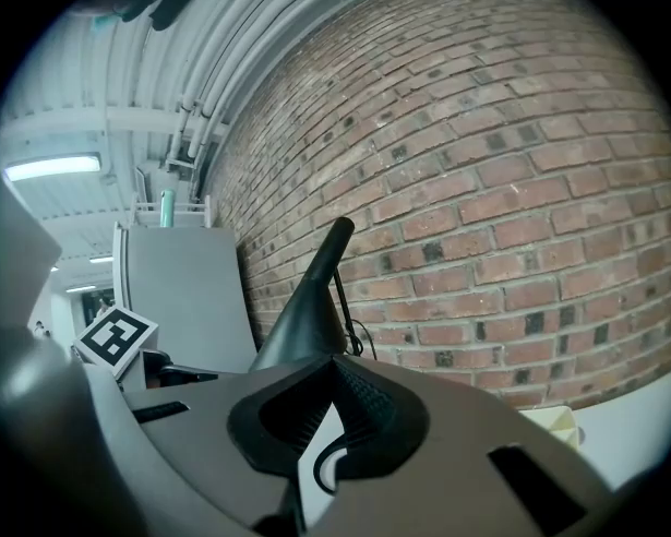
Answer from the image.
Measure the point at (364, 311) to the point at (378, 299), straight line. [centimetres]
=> Best guess: 5.1 cm.
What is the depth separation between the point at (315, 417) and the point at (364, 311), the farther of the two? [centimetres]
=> It's 33.0 cm deeper.
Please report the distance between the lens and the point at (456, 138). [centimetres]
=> It's about 23.8 cm away.
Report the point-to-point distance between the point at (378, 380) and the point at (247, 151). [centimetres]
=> Around 114.0 cm.
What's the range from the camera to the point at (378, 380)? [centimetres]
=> It's 7.2 cm away.
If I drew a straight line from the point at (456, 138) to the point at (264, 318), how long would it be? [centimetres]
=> roughly 93.3 cm
